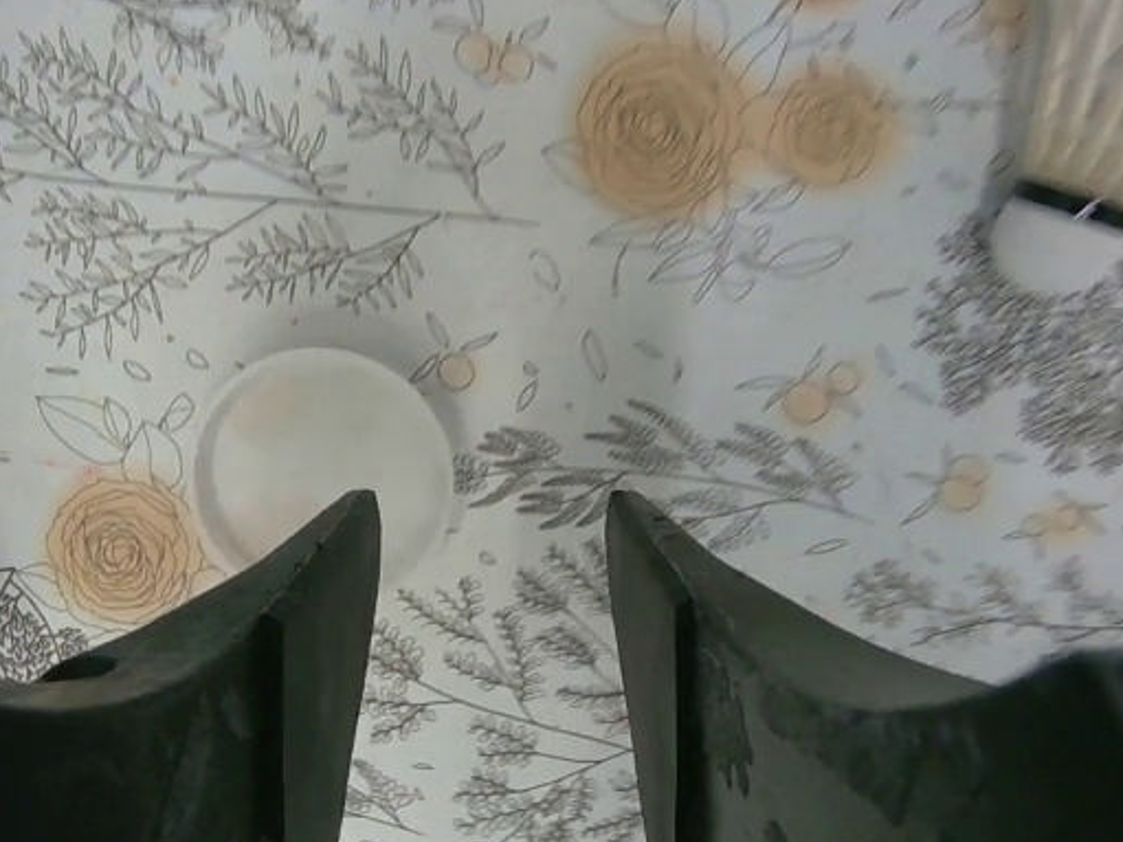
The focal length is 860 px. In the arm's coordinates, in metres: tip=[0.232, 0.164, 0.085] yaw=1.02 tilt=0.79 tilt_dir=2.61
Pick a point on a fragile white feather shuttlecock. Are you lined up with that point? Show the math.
Fragile white feather shuttlecock: at (1110, 119)
Where the gripper would land if it went straight down: (493, 458)
Gap right in the picture ~ 0.133 m
Gap up in the picture ~ 0.077 m
Picture right, in the arm's axes = (cos(yaw), sin(yaw)) = (cos(1.02), sin(1.02)) = (0.523, 0.852)
Picture up, in the arm's axes = (-sin(yaw), cos(yaw)) = (-0.852, 0.523)
Move = gap right * picture right + gap up * picture up = 0.133 * (0.523, 0.852) + 0.077 * (-0.852, 0.523) = (0.004, 0.154) m
New position = tip + move = (0.232, 0.164) + (0.004, 0.154) = (0.236, 0.318) m
Distance to move = sqrt(0.004**2 + 0.154**2) = 0.154 m
Lined up (within 0.02 m)? 0.154 >= 0.02, so no
